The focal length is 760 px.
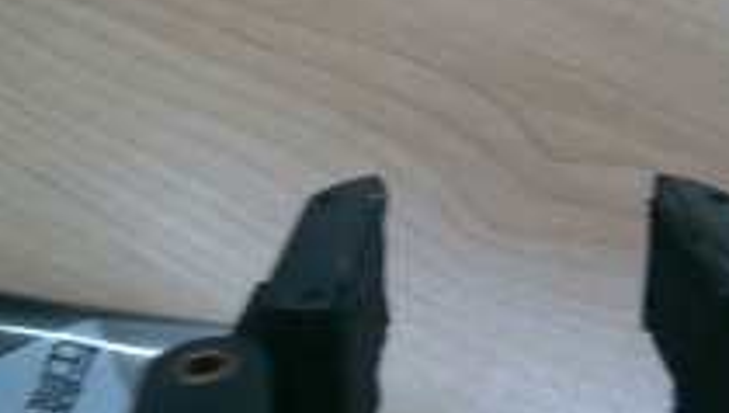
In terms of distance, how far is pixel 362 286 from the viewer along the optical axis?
0.263 ft

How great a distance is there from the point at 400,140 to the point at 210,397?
14.0cm

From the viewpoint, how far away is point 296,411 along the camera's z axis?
0.08m

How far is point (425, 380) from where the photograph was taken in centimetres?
16.9

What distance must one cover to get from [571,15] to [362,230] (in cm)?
14.9

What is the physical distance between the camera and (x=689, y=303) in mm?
84

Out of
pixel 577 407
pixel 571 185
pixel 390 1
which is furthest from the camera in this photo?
pixel 390 1

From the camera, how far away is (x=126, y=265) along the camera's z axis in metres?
0.20

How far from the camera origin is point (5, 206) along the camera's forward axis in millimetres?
214

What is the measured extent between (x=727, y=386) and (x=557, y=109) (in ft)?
0.43

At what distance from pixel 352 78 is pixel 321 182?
0.04 meters

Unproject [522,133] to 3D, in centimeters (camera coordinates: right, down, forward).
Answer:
(4.2, -1.9, 19.6)

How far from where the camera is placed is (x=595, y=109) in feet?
0.64

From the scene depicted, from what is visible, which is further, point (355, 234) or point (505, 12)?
point (505, 12)

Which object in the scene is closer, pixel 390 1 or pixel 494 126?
pixel 494 126

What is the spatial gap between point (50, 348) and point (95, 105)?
0.289ft

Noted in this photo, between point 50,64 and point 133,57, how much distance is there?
2.6cm

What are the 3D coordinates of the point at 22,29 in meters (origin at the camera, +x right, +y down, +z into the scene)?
(-0.106, -0.056, 0.249)

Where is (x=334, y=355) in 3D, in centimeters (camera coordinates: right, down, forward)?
(-0.3, 1.5, 7.5)

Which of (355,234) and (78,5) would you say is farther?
(78,5)

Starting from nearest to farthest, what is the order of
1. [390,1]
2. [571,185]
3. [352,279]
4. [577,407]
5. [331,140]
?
1. [352,279]
2. [577,407]
3. [571,185]
4. [331,140]
5. [390,1]

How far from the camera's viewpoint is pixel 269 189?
201 mm

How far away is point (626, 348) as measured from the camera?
163 mm
